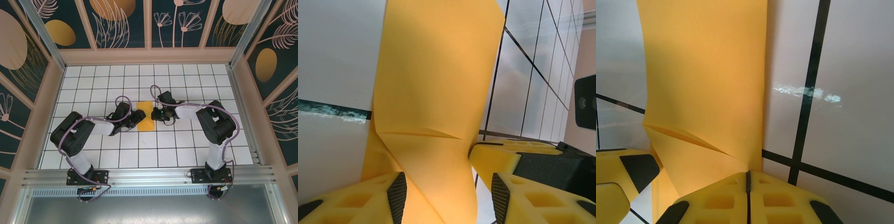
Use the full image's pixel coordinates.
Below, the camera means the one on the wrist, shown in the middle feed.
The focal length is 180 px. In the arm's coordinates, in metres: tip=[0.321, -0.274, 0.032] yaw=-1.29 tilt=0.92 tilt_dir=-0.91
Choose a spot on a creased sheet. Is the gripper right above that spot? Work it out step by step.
Creased sheet: pixel (438, 84)
Spot straight below the gripper: (417, 167)
Offset right in the image ≈ 0.018 m
Offset up in the image ≈ 0.049 m
Image right, in the arm's axes = (cos(yaw), sin(yaw)) = (cos(-1.29), sin(-1.29)) = (0.277, -0.961)
Image up, in the arm's axes = (-sin(yaw), cos(yaw)) = (0.961, 0.277)
Move = offset right × image right + offset up × image up = 0.018 × (0.277, -0.961) + 0.049 × (0.961, 0.277) = (0.052, -0.004) m
New position = tip + move = (0.321, -0.274) + (0.052, -0.004) = (0.373, -0.278) m
Length of the move = √(0.052² + (-0.004)²) = 0.052 m
Lined up (within 0.02 m)? 0.052 ≥ 0.02, so no
